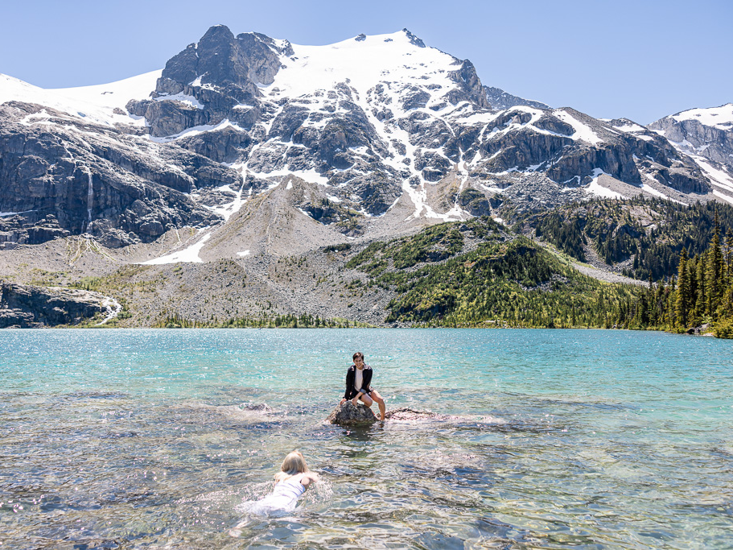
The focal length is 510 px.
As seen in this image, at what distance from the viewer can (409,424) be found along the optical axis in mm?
23438

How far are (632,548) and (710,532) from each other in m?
2.37

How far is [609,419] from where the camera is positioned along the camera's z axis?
2441 cm

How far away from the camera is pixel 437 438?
815 inches

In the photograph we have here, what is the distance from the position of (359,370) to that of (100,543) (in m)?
14.5

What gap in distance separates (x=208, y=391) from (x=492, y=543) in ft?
88.7

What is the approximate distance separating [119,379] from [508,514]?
36.7 m

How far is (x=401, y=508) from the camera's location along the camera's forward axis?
42.7 ft

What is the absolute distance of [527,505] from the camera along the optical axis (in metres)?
13.2

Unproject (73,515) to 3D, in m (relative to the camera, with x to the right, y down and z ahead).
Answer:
(-7.18, 5.91, 12.22)

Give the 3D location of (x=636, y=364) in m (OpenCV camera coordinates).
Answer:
(27.97, 9.36, 53.71)

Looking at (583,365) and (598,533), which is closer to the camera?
(598,533)

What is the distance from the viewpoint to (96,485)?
47.7 feet

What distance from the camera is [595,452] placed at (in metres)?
18.4

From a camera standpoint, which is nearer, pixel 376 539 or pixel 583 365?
pixel 376 539

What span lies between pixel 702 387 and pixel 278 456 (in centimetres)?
3136

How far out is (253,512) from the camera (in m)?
12.8

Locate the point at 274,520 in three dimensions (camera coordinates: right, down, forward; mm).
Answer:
(-2263, 6053, 12418)

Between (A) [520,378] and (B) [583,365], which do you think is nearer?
(A) [520,378]

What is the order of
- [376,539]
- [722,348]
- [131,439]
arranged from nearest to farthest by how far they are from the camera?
[376,539] < [131,439] < [722,348]

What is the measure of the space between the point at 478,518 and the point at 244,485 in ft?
22.3

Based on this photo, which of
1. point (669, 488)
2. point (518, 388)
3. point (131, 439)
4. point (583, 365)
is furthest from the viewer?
point (583, 365)

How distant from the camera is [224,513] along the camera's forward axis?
41.7ft
